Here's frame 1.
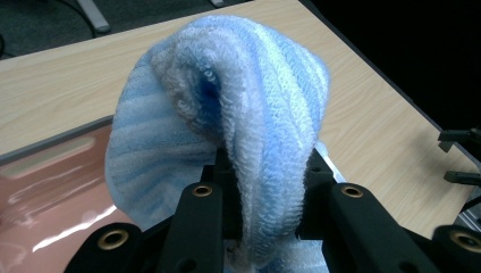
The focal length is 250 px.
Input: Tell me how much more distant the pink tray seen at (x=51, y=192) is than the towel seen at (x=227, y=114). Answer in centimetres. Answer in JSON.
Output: {"answer_cm": 20.5}
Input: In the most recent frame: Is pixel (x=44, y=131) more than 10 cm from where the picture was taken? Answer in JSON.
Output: {"answer": true}
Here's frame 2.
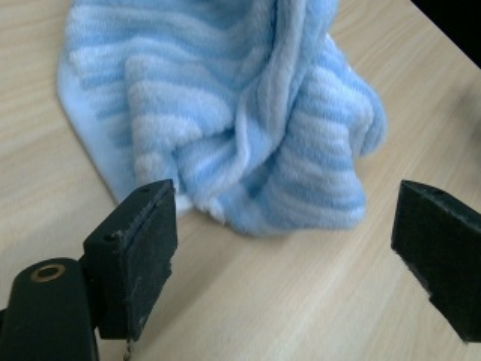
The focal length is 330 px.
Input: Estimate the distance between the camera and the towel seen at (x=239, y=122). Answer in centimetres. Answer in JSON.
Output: {"answer_cm": 14.5}
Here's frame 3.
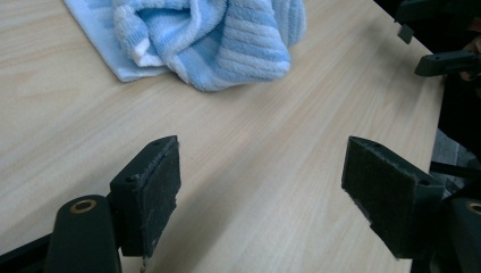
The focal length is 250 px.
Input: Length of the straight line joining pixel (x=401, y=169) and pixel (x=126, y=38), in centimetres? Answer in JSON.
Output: {"answer_cm": 14.8}
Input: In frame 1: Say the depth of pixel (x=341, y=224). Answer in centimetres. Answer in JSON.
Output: {"answer_cm": 6.4}
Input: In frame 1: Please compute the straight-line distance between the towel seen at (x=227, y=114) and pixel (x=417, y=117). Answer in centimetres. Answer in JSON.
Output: {"answer_cm": 59.2}
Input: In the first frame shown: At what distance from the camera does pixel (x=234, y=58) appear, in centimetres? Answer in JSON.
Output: {"answer_cm": 8.0}
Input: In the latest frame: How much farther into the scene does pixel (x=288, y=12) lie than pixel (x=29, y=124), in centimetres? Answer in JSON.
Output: {"answer_cm": 5.3}
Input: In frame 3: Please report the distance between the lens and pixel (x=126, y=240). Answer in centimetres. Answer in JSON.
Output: {"answer_cm": 6.9}
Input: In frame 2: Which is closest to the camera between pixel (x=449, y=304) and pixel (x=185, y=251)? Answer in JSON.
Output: {"answer": "pixel (x=449, y=304)"}
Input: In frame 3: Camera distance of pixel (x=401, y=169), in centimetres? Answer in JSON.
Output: {"answer_cm": 7.2}
